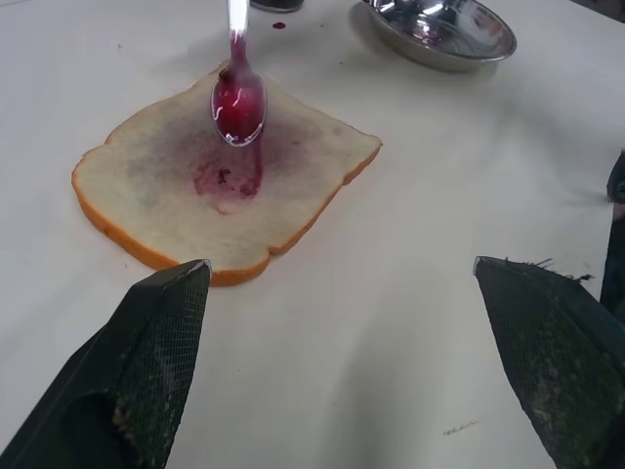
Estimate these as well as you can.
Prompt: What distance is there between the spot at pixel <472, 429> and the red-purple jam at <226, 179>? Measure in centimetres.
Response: 14.5

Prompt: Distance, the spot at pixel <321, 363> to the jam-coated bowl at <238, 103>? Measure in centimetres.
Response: 13.6

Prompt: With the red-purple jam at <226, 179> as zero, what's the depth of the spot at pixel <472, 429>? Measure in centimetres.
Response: -3.6

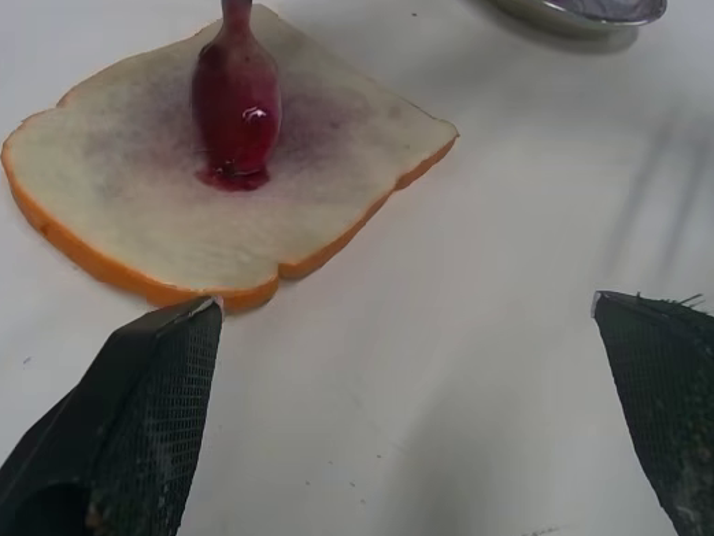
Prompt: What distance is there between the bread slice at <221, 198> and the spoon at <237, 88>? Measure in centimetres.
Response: 3.4

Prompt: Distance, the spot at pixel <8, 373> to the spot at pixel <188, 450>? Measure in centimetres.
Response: 7.8

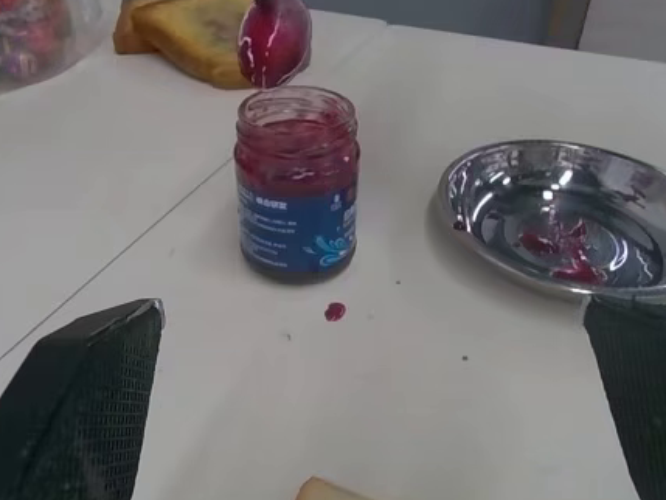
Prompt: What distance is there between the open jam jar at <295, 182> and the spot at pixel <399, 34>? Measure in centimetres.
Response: 40.0

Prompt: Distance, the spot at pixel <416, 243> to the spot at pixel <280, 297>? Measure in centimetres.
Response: 8.3

